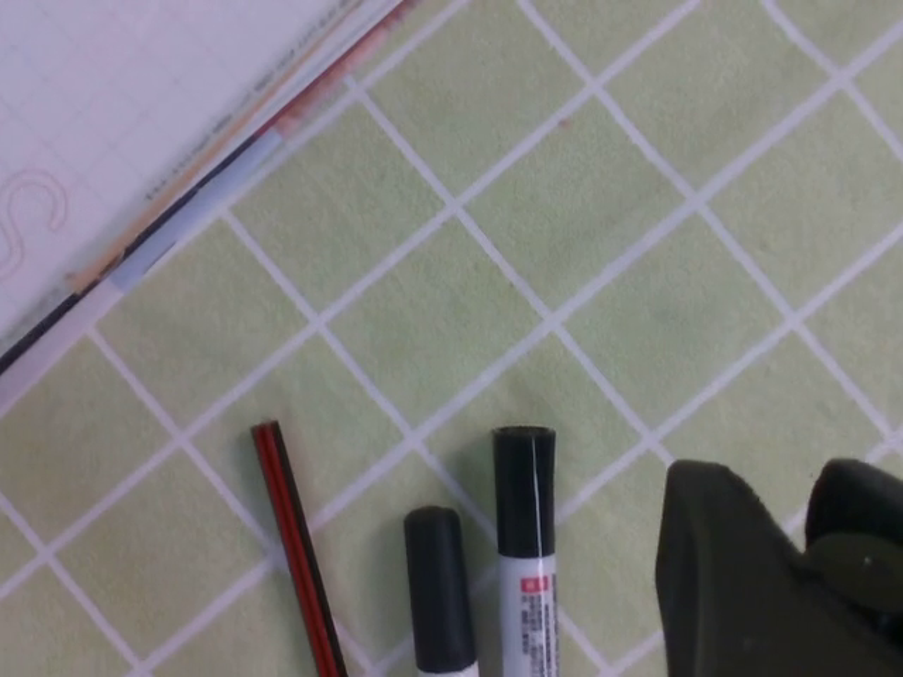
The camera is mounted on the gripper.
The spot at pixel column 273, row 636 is 0.000 m above the table.
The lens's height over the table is 0.224 m.
